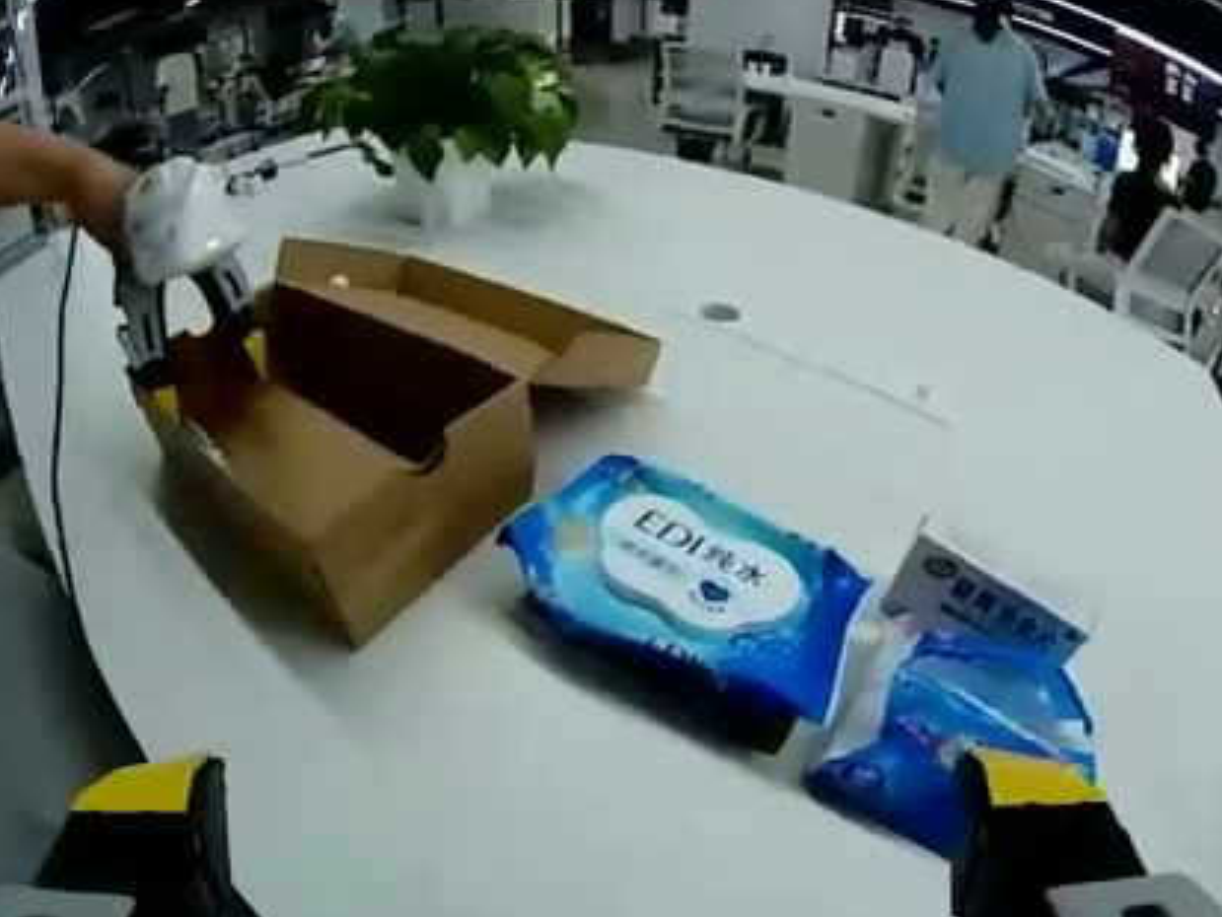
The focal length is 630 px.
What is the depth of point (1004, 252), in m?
2.26
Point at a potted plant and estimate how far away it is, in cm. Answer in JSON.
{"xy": [439, 110], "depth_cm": 65.9}
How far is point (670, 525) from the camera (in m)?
0.33
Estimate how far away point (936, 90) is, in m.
1.95
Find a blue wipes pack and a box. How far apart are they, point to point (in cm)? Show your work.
Blue wipes pack: pixel (640, 563), depth ~ 30.8 cm
Box: pixel (951, 584), depth ~ 29.4 cm
Gap across the image ~ 17.0 cm
Depth gap = 30.8 - 29.4 = 1.4 cm
Total distance = sqrt(gap across the image**2 + depth gap**2) = sqrt(17.0**2 + 1.4**2) = 17.1 cm
